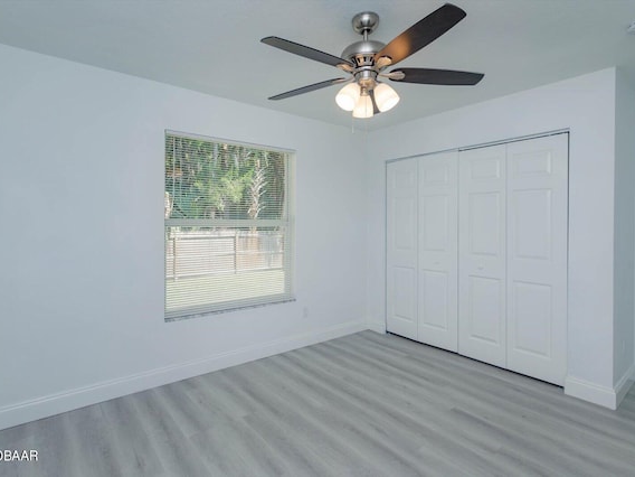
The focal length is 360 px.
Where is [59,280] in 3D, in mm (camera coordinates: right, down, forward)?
(-1867, 302, 2555)

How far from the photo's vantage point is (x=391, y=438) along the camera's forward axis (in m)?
2.31

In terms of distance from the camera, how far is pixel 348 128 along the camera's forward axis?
4.41 metres

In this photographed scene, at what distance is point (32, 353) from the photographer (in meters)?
2.46

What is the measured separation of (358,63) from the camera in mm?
1923

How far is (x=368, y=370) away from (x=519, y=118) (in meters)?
2.64

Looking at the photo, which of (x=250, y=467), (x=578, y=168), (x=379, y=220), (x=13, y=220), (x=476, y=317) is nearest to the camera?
(x=250, y=467)

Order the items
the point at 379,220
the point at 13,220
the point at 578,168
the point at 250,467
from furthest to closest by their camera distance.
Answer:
the point at 379,220, the point at 578,168, the point at 13,220, the point at 250,467

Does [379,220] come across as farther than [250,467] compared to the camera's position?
Yes

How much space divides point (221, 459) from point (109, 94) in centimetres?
270

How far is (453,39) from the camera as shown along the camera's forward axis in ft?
7.53

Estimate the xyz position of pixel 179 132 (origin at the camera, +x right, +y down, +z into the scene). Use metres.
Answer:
(-1.21, -0.93, 3.12)

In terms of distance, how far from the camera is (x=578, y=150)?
291 centimetres

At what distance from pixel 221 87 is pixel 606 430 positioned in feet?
12.5

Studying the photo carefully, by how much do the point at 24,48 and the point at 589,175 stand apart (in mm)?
4199

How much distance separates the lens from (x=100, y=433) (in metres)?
2.30

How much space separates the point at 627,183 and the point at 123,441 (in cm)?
420

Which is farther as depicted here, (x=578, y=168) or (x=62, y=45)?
(x=578, y=168)

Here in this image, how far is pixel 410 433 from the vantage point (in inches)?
93.0

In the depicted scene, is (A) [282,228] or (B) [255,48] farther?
(A) [282,228]

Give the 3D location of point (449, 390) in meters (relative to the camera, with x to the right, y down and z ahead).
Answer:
(1.08, 1.24, 2.99)

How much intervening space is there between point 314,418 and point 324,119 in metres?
3.01

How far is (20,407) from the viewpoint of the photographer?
7.87ft
